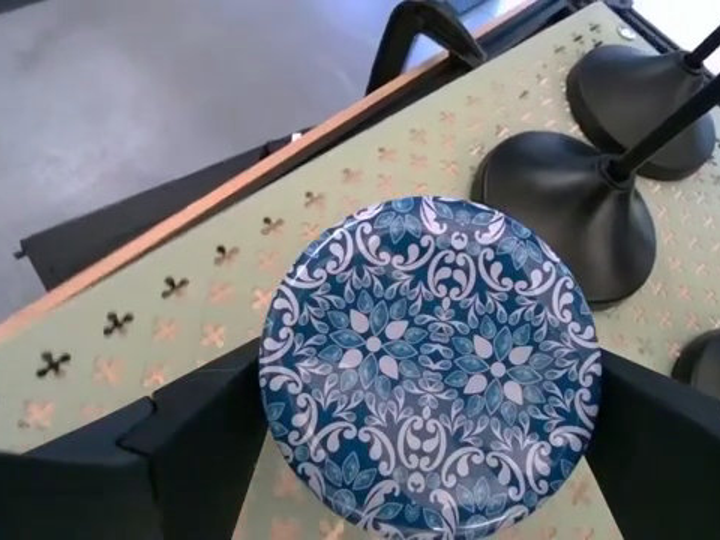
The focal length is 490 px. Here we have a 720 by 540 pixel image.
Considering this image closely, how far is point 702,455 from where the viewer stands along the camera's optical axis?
65mm

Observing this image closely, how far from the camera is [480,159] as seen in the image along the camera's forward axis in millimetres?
177

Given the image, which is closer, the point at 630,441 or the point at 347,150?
the point at 630,441

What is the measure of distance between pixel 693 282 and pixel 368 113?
23.3cm

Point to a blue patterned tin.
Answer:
(431, 365)

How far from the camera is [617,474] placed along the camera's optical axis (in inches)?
3.31

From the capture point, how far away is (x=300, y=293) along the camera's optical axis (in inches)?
3.43

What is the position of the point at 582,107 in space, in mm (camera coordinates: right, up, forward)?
(91, 66, 195)

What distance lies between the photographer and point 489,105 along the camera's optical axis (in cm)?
19.0

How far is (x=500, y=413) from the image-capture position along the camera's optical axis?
0.273 ft

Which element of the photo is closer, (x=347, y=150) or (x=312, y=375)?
(x=312, y=375)

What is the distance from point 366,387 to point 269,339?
0.063 ft

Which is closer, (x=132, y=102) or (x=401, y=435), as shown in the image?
(x=401, y=435)

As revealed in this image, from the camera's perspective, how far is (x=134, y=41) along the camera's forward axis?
1.405 metres

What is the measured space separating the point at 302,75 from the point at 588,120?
4.752 feet

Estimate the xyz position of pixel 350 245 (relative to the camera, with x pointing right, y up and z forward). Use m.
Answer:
(-0.002, 0.004, 0.088)

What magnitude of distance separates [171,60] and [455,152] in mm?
1471

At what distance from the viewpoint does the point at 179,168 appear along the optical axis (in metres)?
1.267
